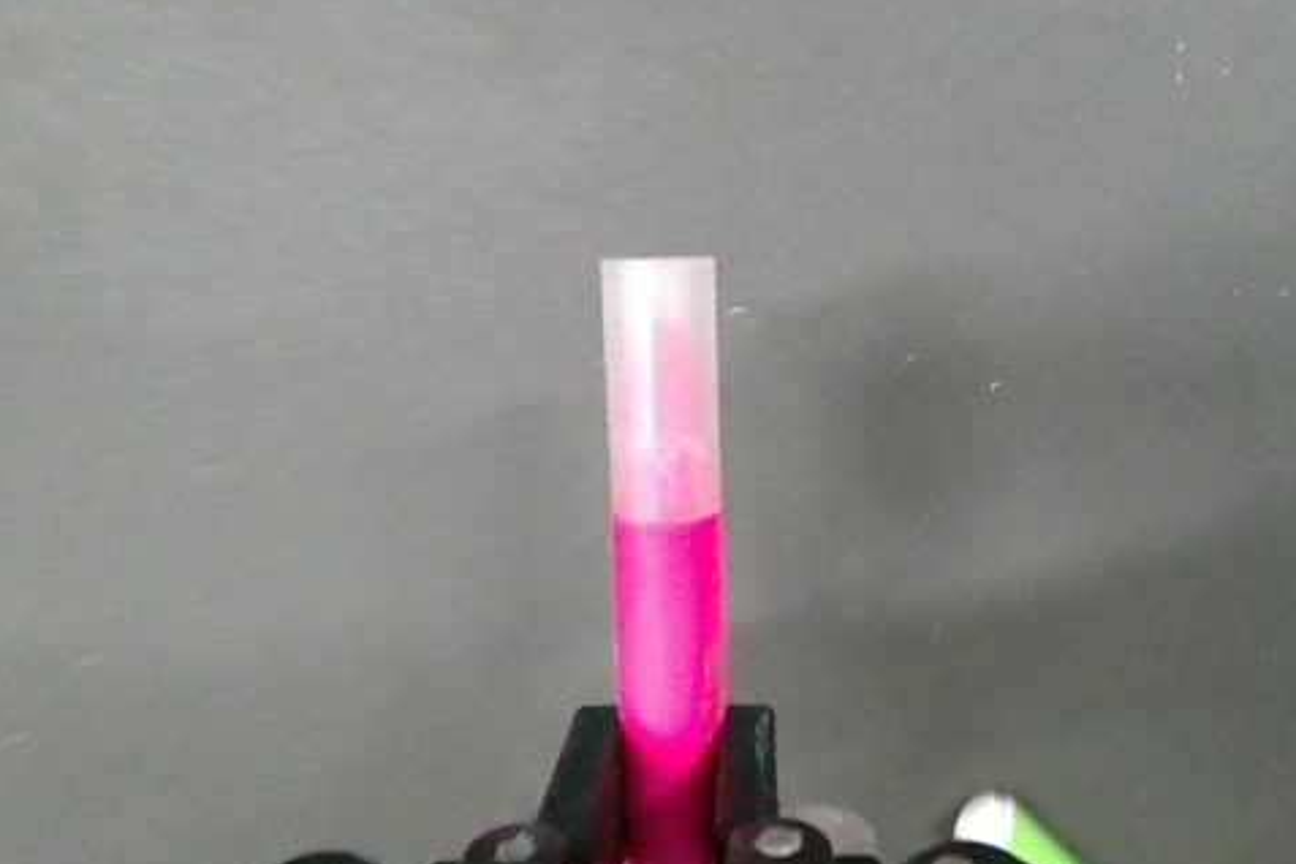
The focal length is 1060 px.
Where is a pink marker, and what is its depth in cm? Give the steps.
Position in the image: (664, 569)
Opposite edges: (615, 658), (724, 655)
Size in pixels = sqrt((724 - 615)^2 + (658 - 655)^2) = 109 px
True size: about 1.5 cm
Distance = focal length * true size / size in pixels = 1060 * 1.5 / 109 = 14.6 cm
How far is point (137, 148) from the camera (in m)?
0.21
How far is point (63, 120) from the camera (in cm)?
21.1
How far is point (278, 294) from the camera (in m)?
0.22
